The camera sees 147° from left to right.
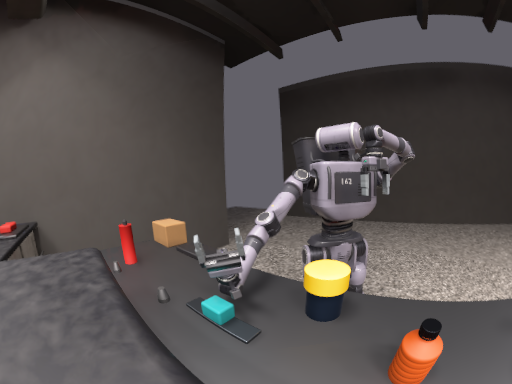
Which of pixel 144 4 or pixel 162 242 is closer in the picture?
pixel 162 242

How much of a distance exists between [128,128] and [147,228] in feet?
4.616

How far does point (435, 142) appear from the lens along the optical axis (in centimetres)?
350.4

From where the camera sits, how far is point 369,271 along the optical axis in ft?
7.130

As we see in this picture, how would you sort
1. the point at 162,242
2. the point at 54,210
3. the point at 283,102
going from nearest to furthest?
the point at 162,242 < the point at 54,210 < the point at 283,102

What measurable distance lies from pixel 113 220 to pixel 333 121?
570.5 cm

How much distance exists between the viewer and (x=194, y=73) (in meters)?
2.989

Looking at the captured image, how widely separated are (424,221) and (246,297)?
5.482 meters

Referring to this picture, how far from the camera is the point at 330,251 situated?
39.47 inches

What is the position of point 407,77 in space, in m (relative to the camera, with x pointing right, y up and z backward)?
(4.119, 3.113, -3.679)

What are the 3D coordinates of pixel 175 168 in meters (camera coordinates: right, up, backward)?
(-1.222, 0.357, -2.848)

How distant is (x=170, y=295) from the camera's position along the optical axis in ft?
1.953

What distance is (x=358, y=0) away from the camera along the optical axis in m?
1.973

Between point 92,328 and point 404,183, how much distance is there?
18.769 feet

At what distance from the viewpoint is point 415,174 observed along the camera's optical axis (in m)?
3.958

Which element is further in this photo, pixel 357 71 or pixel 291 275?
pixel 357 71

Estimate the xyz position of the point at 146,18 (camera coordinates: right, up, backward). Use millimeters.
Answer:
(-1819, 2883, -2055)

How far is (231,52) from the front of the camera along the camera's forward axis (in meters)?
3.969

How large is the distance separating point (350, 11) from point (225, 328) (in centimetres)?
453.4

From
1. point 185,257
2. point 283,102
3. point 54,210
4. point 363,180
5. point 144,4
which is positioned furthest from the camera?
point 283,102

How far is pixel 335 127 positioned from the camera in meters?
0.888

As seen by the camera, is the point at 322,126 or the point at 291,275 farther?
the point at 322,126

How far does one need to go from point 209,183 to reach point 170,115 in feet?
4.345
